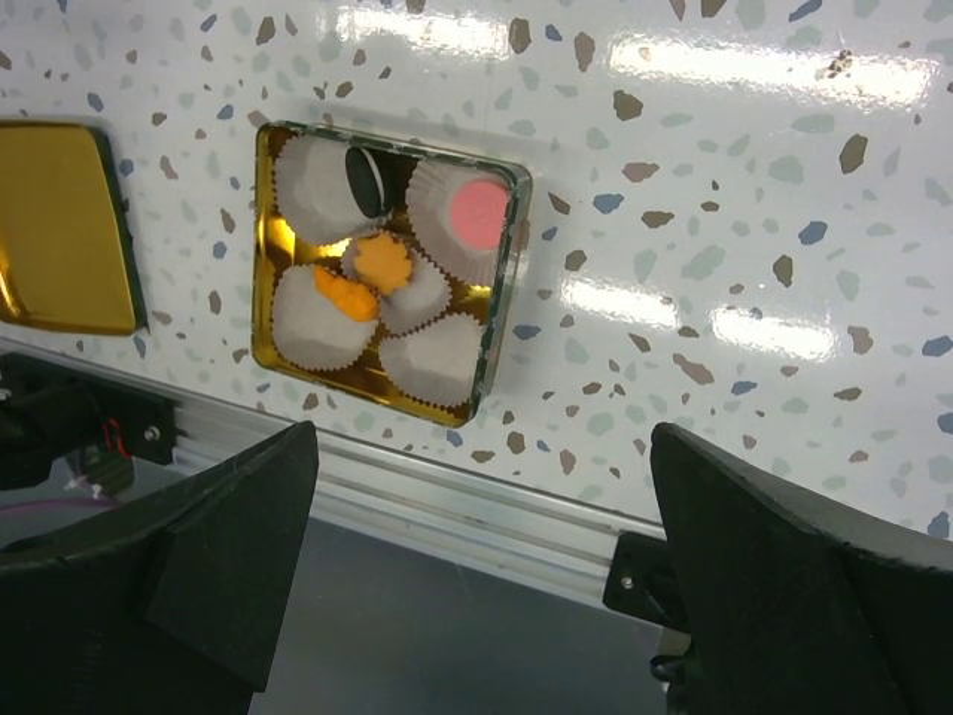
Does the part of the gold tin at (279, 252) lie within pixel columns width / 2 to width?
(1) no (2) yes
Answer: 1
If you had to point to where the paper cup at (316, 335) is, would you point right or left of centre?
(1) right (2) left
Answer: 2
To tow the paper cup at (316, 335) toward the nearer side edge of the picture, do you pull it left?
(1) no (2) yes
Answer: 2
